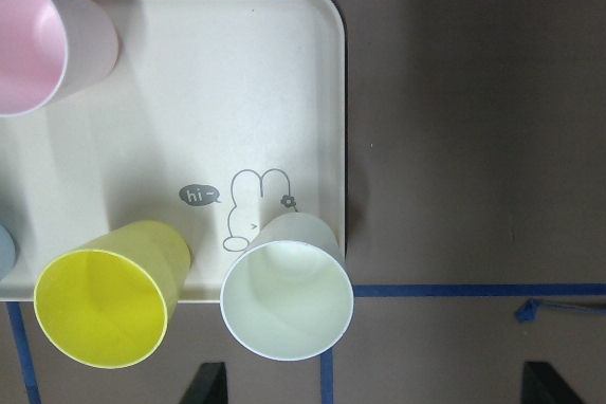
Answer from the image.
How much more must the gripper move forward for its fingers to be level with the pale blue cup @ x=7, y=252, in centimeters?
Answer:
18.5
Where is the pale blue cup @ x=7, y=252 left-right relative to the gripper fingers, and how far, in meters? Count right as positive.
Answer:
-0.250
